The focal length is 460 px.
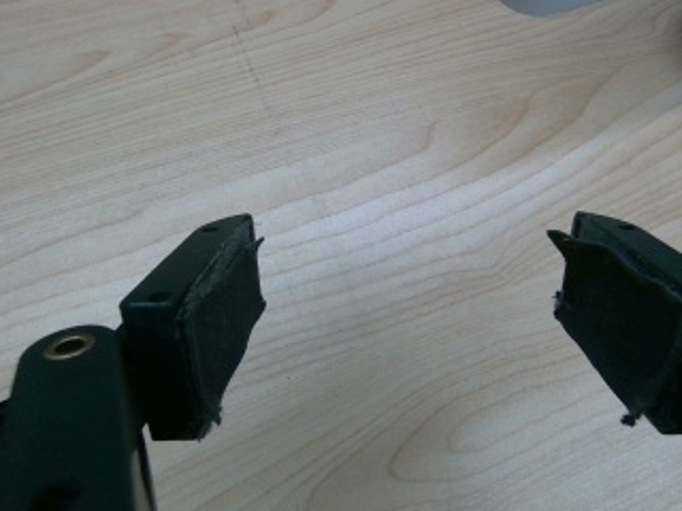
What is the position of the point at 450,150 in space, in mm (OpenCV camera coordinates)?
(50, -48, 208)

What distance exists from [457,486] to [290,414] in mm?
61

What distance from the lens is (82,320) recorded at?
0.179 meters

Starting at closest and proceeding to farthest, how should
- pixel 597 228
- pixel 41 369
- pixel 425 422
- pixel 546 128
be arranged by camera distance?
pixel 41 369 → pixel 597 228 → pixel 425 422 → pixel 546 128

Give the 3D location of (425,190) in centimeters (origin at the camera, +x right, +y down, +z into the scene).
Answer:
(3.7, -2.8, 19.9)

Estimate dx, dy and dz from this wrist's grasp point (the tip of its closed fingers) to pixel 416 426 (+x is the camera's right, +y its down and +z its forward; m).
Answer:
(0.012, 0.065, 0.053)

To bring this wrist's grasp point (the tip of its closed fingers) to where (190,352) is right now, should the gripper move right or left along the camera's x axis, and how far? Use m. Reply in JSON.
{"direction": "left", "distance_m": 0.038}

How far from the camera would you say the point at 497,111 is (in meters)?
0.217

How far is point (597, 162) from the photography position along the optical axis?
20.3 centimetres

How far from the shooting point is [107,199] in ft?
0.657

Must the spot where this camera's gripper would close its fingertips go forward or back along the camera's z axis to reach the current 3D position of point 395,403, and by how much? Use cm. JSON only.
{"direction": "forward", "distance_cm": 5.6}

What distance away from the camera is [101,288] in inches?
7.24

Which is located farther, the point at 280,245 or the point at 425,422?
the point at 280,245

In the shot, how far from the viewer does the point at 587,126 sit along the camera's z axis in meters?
0.212

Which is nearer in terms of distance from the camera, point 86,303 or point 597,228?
point 597,228

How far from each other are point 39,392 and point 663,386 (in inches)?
3.73

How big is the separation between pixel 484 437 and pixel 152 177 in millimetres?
169

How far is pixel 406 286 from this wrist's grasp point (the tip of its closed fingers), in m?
0.077

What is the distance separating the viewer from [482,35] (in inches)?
9.35

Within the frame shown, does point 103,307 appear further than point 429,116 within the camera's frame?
No

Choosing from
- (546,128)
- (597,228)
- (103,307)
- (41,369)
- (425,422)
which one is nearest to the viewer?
(41,369)

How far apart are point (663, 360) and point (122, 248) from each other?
0.184 metres

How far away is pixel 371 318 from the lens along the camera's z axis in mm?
176

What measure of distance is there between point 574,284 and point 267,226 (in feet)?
0.414

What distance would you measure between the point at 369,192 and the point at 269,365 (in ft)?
0.269

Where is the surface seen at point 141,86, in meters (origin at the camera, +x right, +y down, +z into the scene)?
(-0.093, -0.080, 0.225)

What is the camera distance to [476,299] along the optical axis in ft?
0.585
